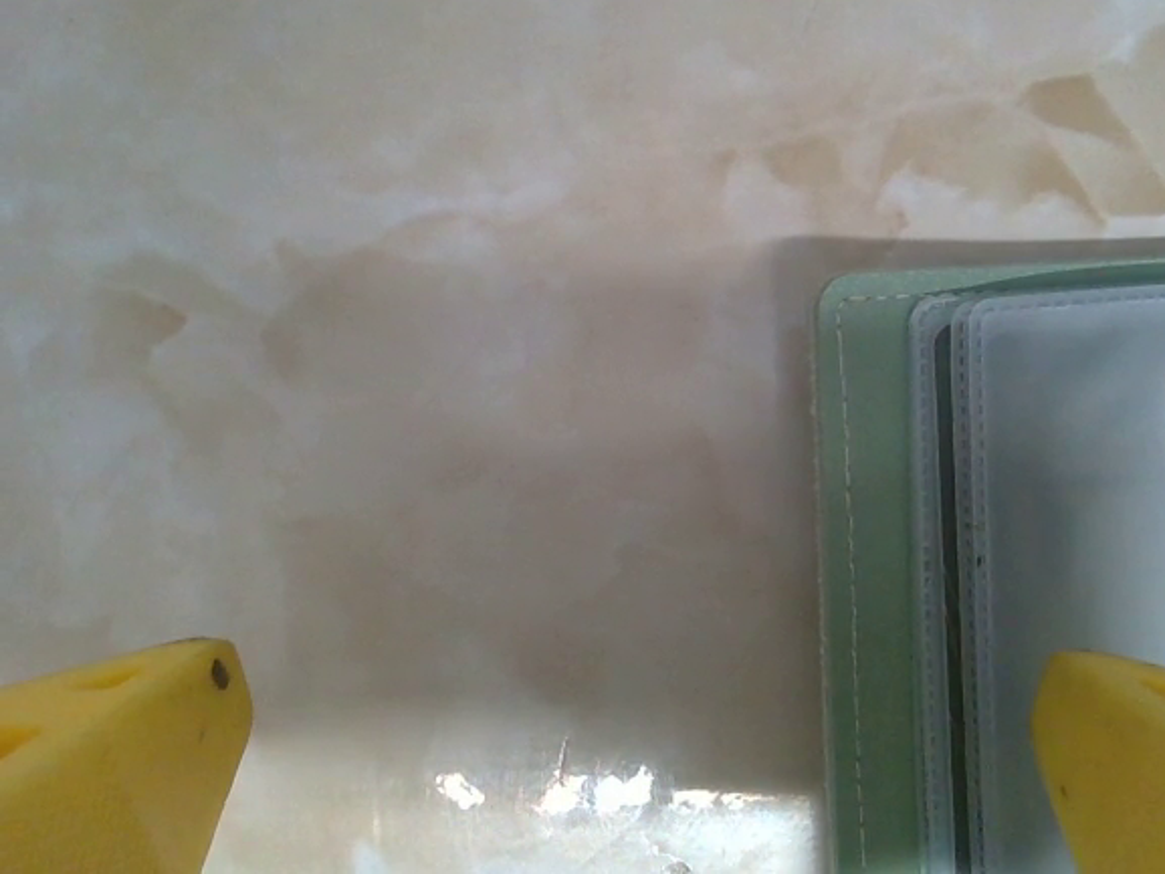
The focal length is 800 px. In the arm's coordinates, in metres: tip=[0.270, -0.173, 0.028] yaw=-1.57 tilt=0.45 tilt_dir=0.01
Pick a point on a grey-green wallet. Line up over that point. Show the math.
Grey-green wallet: at (873, 572)
Spot straight below the gripper: (639, 639)
Gap right in the image ≈ 0.030 m
Gap up in the image ≈ 0.012 m
Image right, in the arm's axes = (cos(yaw), sin(yaw)) = (cos(-1.57), sin(-1.57)) = (0.001, -1.000)
Image up, in the arm's axes = (-sin(yaw), cos(yaw)) = (1.000, 0.001)
Move = gap right * image right + gap up * image up = 0.030 * (0.001, -1.000) + 0.012 * (1.000, 0.001) = (0.012, -0.030) m
New position = tip + move = (0.270, -0.173) + (0.012, -0.030) = (0.282, -0.203) m
Distance to move = sqrt(0.012^2 + (-0.030)^2) = 0.032 m
Lined up before the move (within 0.02 m)? 0.032 >= 0.02, so no
